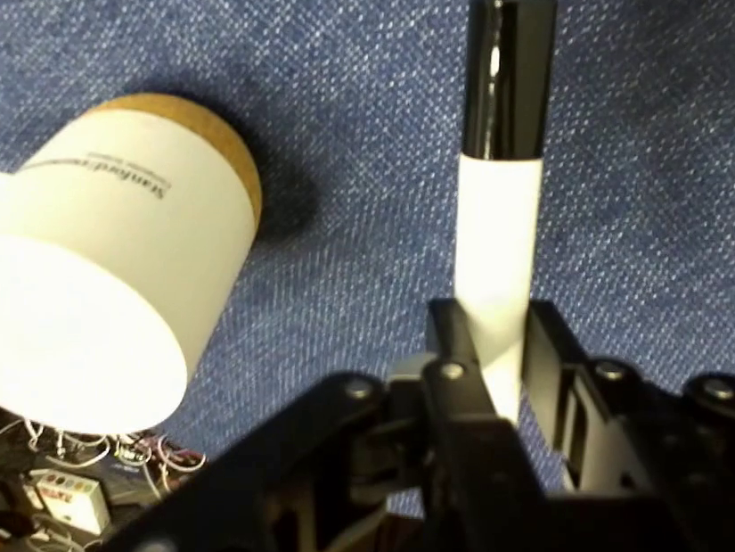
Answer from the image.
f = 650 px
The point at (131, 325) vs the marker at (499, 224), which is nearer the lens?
The marker at (499, 224) is closest.
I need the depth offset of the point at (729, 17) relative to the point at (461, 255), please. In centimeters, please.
About 6.0 centimetres further away.
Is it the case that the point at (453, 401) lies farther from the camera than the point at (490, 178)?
No
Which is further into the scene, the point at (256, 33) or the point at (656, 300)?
The point at (656, 300), it's more distant.
